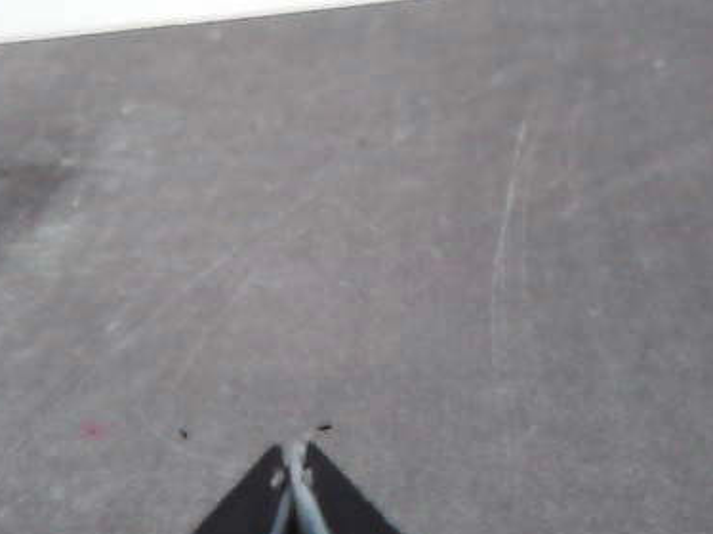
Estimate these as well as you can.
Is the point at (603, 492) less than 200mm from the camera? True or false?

false

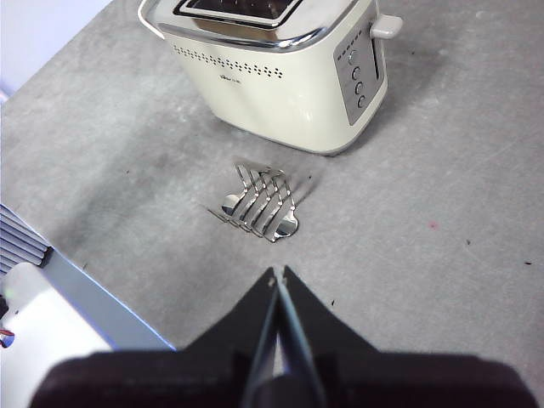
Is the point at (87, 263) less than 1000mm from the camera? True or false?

true

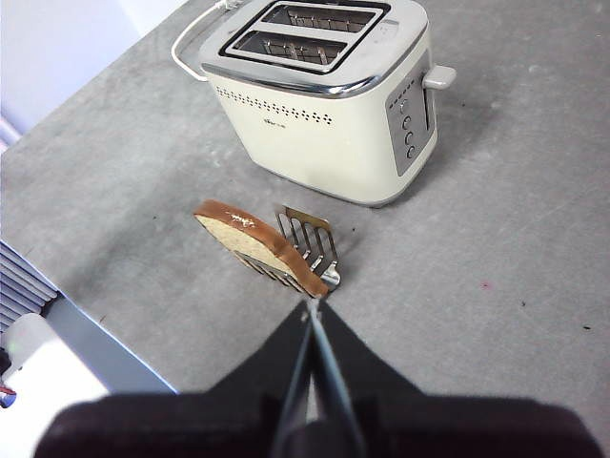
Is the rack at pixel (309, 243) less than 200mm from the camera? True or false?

false

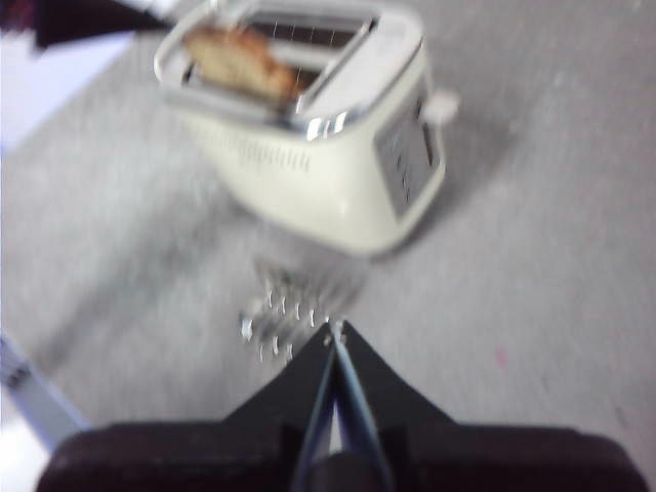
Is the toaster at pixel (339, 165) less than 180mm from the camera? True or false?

false

